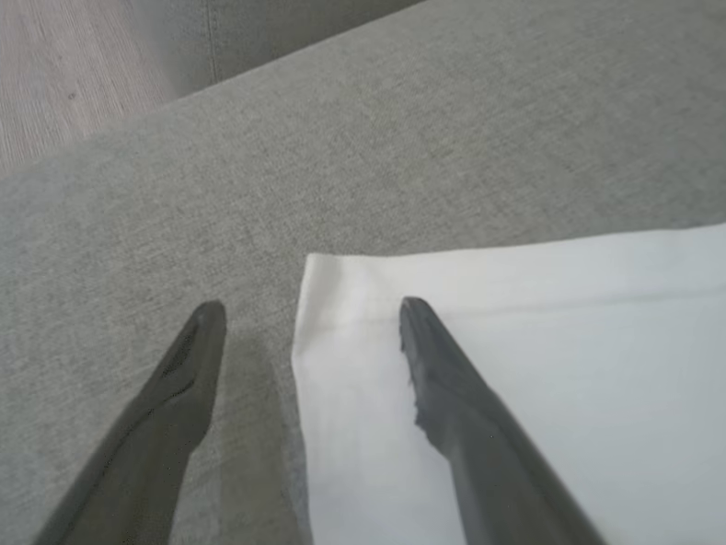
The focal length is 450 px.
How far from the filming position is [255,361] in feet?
0.344

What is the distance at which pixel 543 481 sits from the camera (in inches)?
2.53

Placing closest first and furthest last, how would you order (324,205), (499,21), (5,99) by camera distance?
(324,205)
(499,21)
(5,99)

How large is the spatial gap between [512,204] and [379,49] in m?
0.077

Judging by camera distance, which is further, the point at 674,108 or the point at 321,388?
the point at 674,108

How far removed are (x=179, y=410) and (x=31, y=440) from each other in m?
0.056

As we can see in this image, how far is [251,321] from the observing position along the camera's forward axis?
0.109 metres

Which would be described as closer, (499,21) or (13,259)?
(13,259)

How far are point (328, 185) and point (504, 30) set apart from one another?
8.7cm

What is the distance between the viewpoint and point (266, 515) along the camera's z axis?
0.093 m

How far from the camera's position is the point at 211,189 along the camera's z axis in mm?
127

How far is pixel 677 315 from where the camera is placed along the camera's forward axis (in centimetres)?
10.9

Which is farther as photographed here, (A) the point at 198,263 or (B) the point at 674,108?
(B) the point at 674,108

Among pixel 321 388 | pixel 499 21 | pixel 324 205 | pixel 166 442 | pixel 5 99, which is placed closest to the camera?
pixel 166 442

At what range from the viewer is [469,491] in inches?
2.74

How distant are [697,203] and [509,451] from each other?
9.4cm

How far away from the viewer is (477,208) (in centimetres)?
12.2

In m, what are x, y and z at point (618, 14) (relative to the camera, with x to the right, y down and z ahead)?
(0.086, -0.087, 0.158)

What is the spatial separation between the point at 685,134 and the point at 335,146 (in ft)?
0.317

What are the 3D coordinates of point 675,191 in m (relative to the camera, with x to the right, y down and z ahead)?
(0.081, -0.021, 0.124)

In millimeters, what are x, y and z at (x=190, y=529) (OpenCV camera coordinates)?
(-37, 55, 91)

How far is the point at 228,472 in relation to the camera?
95 mm

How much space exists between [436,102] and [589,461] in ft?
0.340
